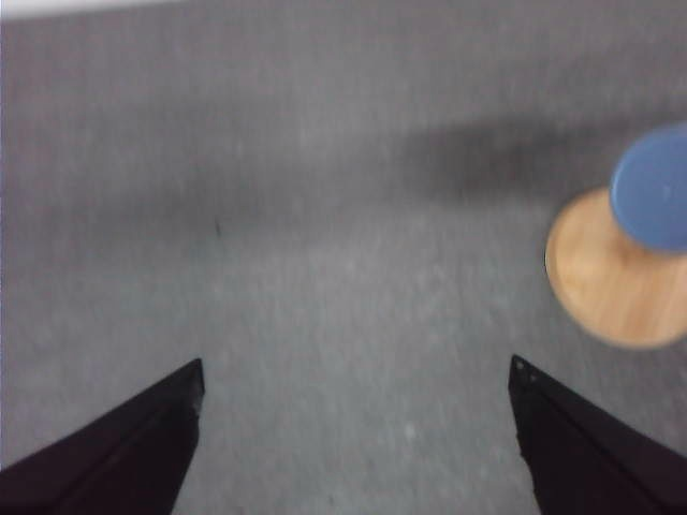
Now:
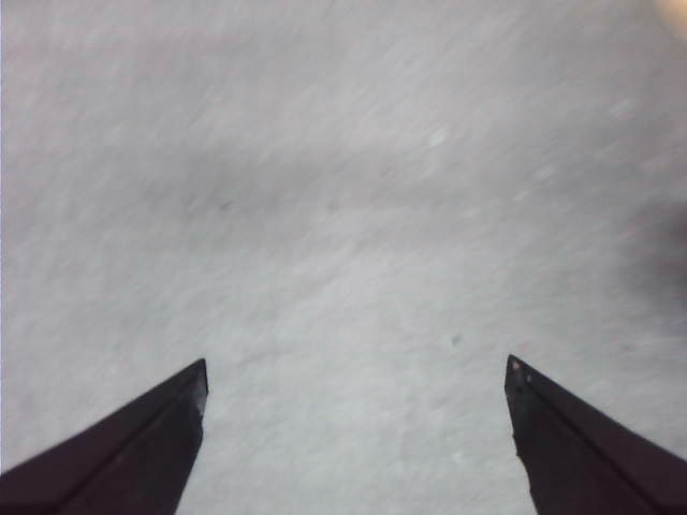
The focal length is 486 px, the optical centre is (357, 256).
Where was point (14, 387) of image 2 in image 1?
out of view
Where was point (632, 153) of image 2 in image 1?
hidden
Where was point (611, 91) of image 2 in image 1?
hidden
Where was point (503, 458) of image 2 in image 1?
out of view
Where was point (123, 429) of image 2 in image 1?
on the gripper
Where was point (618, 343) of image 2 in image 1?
out of view
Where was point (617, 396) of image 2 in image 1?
out of view
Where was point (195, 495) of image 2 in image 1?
out of view
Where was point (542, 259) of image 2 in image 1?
out of view
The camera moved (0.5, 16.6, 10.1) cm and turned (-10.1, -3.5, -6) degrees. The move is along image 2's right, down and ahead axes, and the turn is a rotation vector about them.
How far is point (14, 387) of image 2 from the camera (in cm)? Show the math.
In image 1: out of view, so can't triangulate
Depth ≈ 32.8 cm
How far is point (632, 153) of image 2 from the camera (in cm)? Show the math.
In image 1: hidden, so can't triangulate
Depth ≈ 33.9 cm
